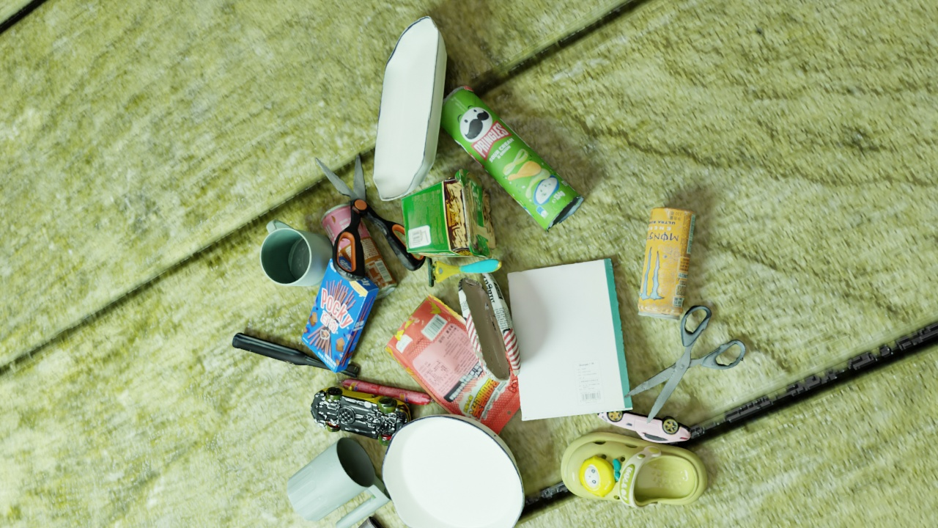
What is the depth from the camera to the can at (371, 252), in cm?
100.9
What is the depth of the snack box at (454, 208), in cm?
94.9
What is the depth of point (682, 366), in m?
0.876
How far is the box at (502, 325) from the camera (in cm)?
92.6
